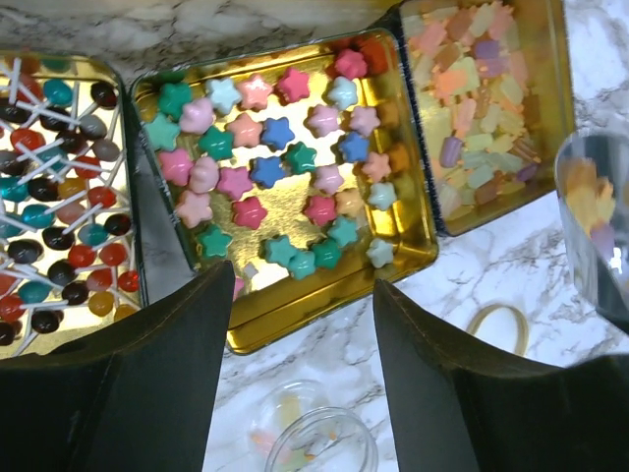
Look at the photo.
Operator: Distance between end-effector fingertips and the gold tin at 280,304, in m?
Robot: 0.152 m
